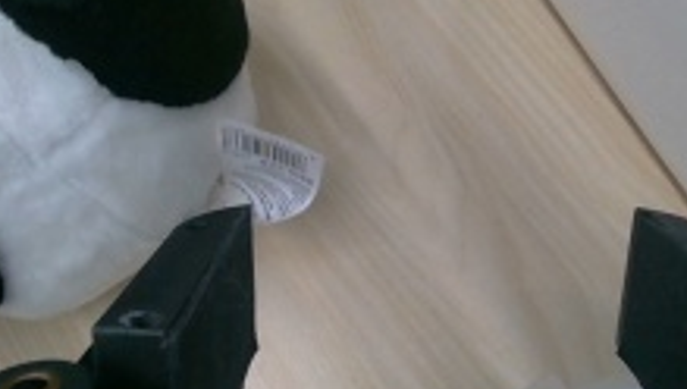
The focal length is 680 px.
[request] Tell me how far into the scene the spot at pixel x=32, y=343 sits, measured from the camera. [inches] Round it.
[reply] 10 inches.
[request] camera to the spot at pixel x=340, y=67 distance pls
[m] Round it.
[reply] 0.29 metres.
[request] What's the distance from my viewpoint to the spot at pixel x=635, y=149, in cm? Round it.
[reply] 26 centimetres.
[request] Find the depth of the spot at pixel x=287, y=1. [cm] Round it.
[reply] 30 centimetres.
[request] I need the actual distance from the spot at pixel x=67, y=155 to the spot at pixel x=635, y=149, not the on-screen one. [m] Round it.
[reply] 0.20 metres.
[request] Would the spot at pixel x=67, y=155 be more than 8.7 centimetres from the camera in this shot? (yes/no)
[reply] Yes.
